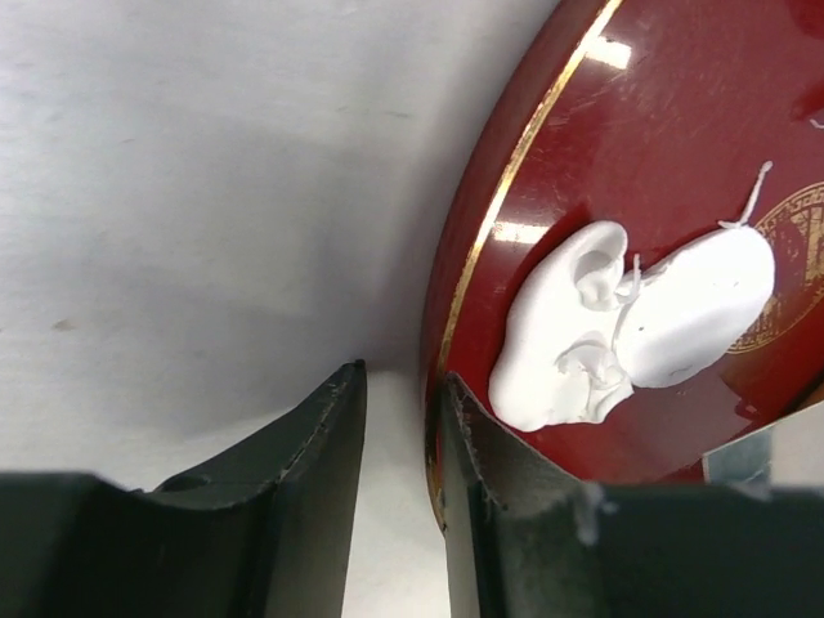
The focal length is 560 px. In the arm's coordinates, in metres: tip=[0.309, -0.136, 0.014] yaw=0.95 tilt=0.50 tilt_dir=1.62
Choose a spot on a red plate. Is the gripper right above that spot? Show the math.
Red plate: at (664, 93)
Going straight down, the gripper lands at: (391, 367)
Error right in the image ≈ 0.070 m
Error up in the image ≈ 0.069 m
Image right, in the arm's axes = (cos(yaw), sin(yaw)) = (cos(0.95), sin(0.95)) = (0.582, 0.813)
Image up, in the arm's axes = (-sin(yaw), cos(yaw)) = (-0.813, 0.582)
Move = error right · image right + error up · image up = 0.070 · (0.582, 0.813) + 0.069 · (-0.813, 0.582) = (-0.015, 0.097) m
New position = tip + move = (0.309, -0.136) + (-0.015, 0.097) = (0.294, -0.039) m
Length of the move = √((-0.015)² + 0.097²) = 0.098 m
Lined up (within 0.02 m)? 0.098 ≥ 0.02, so no
